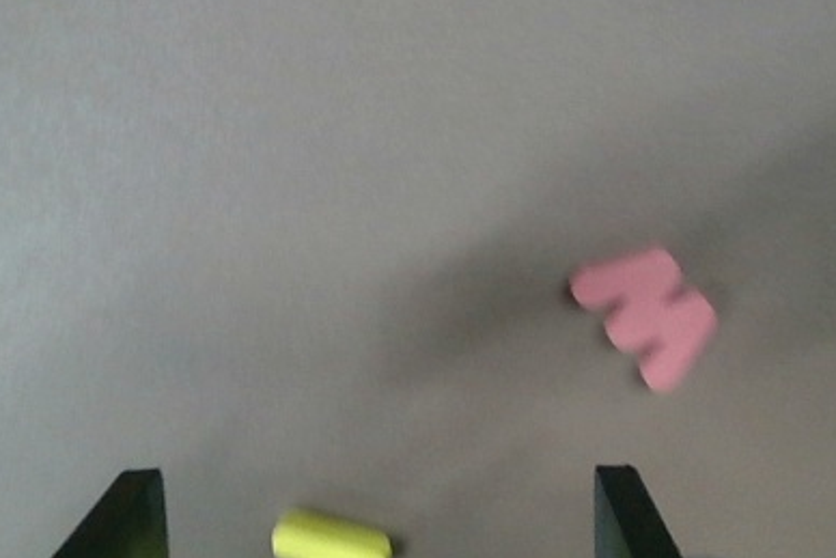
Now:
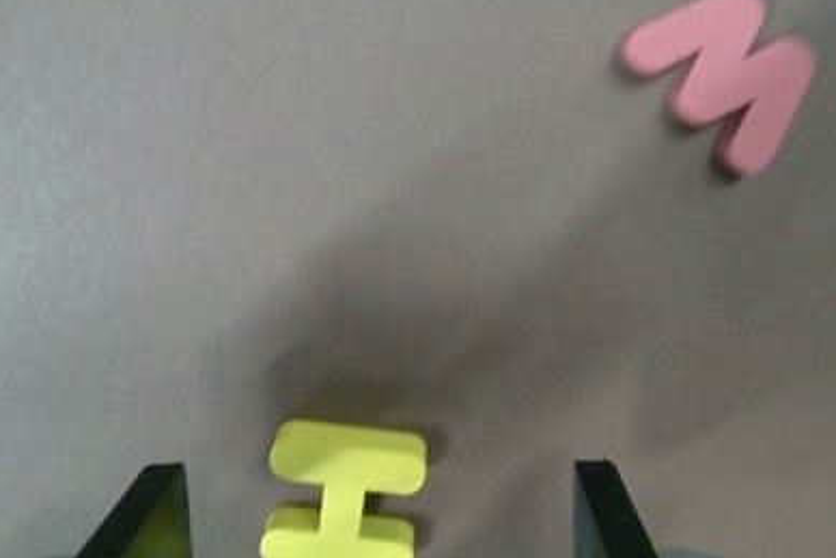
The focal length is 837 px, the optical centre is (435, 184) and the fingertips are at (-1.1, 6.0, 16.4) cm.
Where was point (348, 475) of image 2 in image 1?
[327, 557]
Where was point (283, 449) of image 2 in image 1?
[282, 531]
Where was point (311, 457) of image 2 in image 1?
[302, 542]
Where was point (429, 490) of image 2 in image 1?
out of view
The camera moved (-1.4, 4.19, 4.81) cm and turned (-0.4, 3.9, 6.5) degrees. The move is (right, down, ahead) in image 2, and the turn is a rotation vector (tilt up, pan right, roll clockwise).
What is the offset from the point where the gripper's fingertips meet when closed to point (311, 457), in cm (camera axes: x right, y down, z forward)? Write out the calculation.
Same point in image 1: (302, 542)
Lens distortion: small
Corrected for the turn = (302, 542) rotated by (0.4, -3.9, -6.5) degrees = (285, 555)
Shift in y = 555 - 457 = 98 px
Pixels from centre = 555 - 184 = 371 px
Depth = (focal length * move down - pixels from centre * move ahead) / shift = (837 * 4.19 - 371 * 4.81) / 98 = (3507.03 - 1784.51) / 98 = 1722.52 / 98 = 17.6 cm
Right of the camera = (x - centre x) * depth / focal length = (311 - 435) * 17.6 / 837 = -2.6 cm
Down from the camera = (y - centre y) * depth / focal length = (457 - 184) * 17.6 / 837 = 5.7 cm
From the fingertips = (right, down, depth) - fingertips = (-2.6, 5.7, 17.6) - (-1.1, 6.0, 16.4) = (-1.5, -0.3, 1.2) cm
Between the fingers? maybe
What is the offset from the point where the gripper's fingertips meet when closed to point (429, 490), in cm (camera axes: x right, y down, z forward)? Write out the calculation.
Same point in image 1: out of view, so can't triangulate
Estimated depth ~ 17.9 cm
Right of the camera = (x - centre x) * depth / focal length = (429 - 435) * 17.9 / 837 = -0.1 cm
Down from the camera = (y - centre y) * depth / focal length = (490 - 184) * 17.9 / 837 = 6.5 cm
From the fingertips = (right, down, depth) - fingertips = (-0.1, 6.5, 17.9) - (-1.1, 6.0, 16.4) = (1.0, 0.5, 1.5) cm
Between the fingers? maybe
